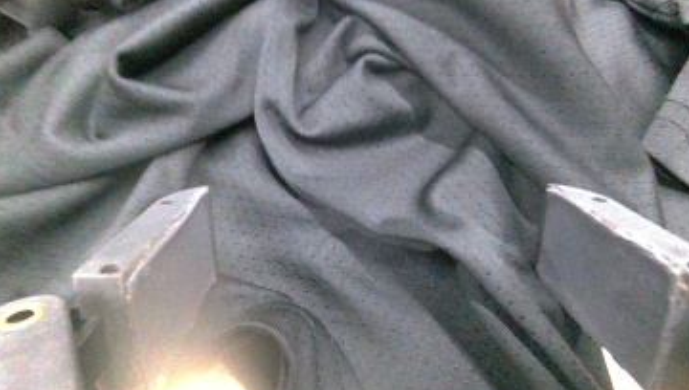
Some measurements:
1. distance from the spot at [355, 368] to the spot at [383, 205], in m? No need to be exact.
Estimated: 0.05 m.
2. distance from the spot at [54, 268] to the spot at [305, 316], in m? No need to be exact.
Estimated: 0.10 m.
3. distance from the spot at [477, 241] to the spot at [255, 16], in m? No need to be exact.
Estimated: 0.13 m.
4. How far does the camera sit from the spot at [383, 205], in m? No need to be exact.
Maybe 0.13 m.
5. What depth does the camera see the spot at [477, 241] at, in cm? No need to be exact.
11 cm or so.
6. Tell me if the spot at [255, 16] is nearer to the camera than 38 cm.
yes
